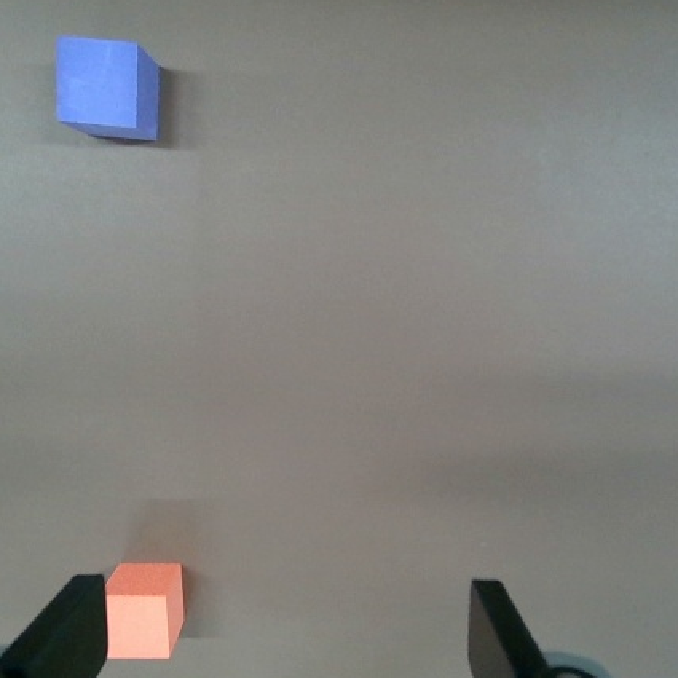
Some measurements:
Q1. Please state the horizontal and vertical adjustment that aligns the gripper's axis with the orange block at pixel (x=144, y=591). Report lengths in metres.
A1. Left 0.156 meters, down 0.185 meters

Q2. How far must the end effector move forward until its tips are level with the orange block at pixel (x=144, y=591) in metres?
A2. 0.369 meters

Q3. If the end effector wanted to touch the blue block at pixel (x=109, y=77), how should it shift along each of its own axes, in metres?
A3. Left 0.152 meters, up 0.238 meters, forward 0.320 meters

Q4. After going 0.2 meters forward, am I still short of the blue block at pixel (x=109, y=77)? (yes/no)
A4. Yes

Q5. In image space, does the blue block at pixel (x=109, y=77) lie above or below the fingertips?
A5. Above

